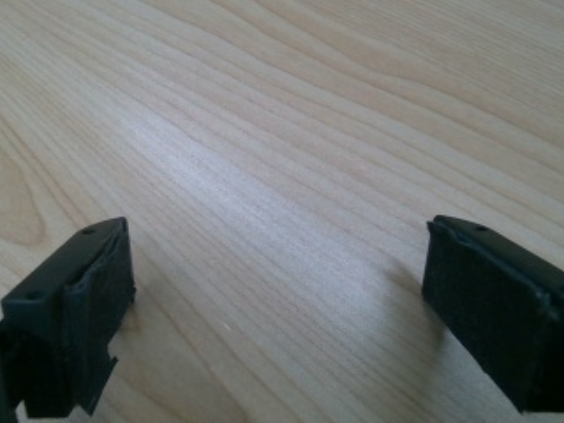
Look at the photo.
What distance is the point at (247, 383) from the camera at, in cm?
9.3 cm
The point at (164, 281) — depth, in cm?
10.3 cm
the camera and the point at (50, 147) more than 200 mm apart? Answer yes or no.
No
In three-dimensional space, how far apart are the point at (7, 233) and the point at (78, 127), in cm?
4.2 cm
